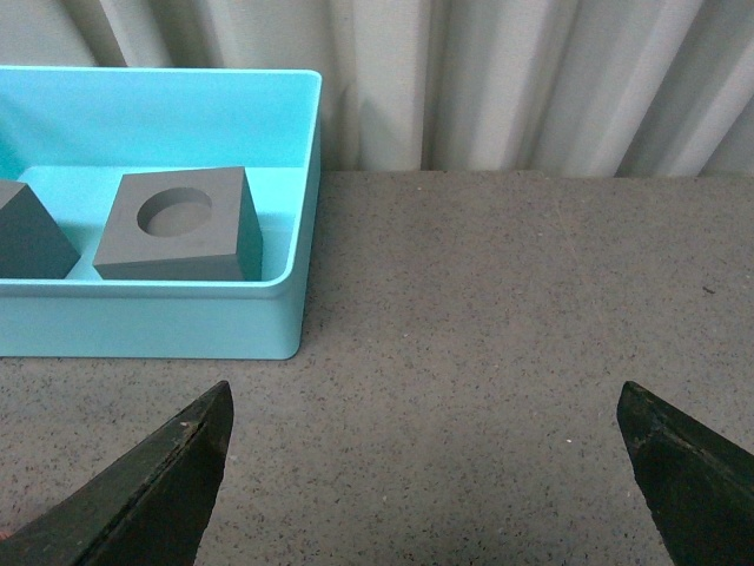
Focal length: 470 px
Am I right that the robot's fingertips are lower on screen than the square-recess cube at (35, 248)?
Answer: Yes
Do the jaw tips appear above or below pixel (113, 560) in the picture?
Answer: Above
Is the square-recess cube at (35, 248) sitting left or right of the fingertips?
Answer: Left
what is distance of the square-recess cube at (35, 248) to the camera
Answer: 35.2 cm
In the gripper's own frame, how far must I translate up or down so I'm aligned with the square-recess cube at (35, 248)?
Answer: 8.0 cm down
